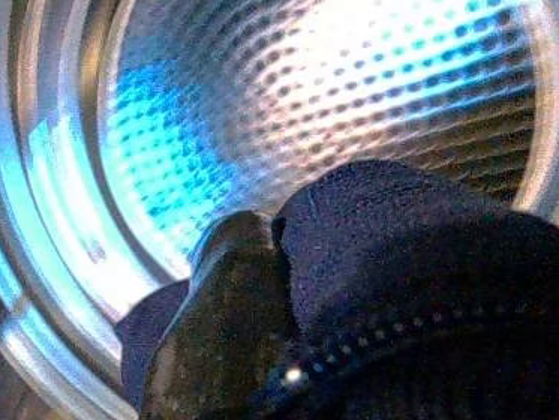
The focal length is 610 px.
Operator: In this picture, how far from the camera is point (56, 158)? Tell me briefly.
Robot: From the lens, point (56, 158) is about 507 mm away.
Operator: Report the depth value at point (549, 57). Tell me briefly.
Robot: The distance from the camera to point (549, 57) is 424 mm.
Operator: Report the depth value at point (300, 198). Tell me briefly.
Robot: The range from the camera to point (300, 198) is 93 mm.
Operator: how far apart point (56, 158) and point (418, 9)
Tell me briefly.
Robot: The vector from point (56, 158) to point (418, 9) has a length of 309 mm.
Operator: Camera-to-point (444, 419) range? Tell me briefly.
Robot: Along the camera's viewing axis, point (444, 419) is 64 mm out.
